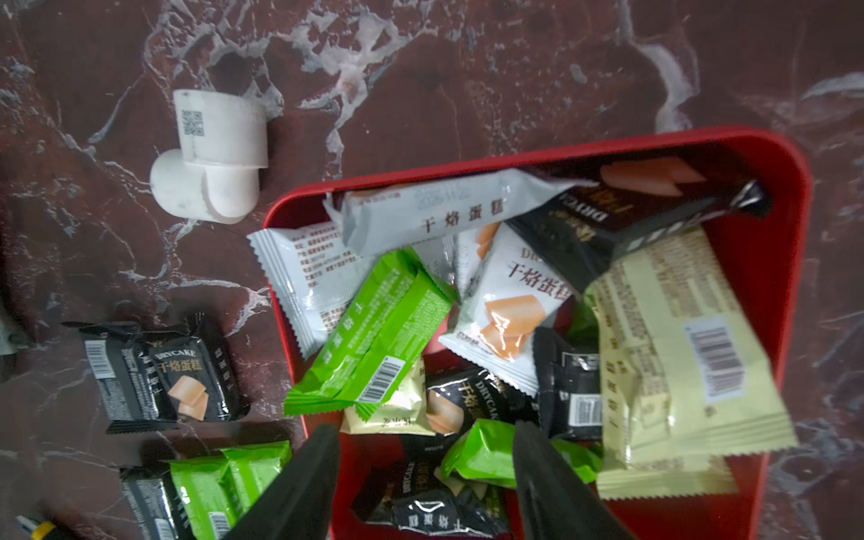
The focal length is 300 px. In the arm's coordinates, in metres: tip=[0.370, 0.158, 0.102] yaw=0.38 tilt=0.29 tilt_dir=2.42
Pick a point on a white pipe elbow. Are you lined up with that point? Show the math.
White pipe elbow: pixel (210, 159)
Spot straight below the gripper: (443, 343)
Offset right in the picture ≈ -0.107 m
Offset up in the picture ≈ 0.085 m
Picture right, in the arm's axes = (cos(yaw), sin(yaw)) = (cos(0.38), sin(0.38)) = (0.929, 0.371)
Picture up, in the arm's axes = (-sin(yaw), cos(yaw)) = (-0.371, 0.929)
Move = offset right × picture right + offset up × picture up = -0.107 × (0.929, 0.371) + 0.085 × (-0.371, 0.929) = (-0.131, 0.039) m
Goal = tip + move = (0.370, 0.158) + (-0.131, 0.039) = (0.239, 0.197) m
Distance to move = √((-0.131)² + 0.039²) = 0.137 m
Lined up (within 0.02 m)? 0.137 ≥ 0.02, so no
